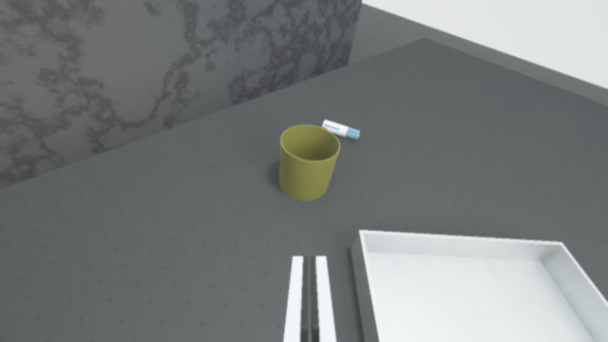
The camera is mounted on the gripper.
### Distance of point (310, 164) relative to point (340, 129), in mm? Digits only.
181

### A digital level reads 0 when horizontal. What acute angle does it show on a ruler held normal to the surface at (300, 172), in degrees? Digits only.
3

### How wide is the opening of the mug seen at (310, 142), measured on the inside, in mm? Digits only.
75

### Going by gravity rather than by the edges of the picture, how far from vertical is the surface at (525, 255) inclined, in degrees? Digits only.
0

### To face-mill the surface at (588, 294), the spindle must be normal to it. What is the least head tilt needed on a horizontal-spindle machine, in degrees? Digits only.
0

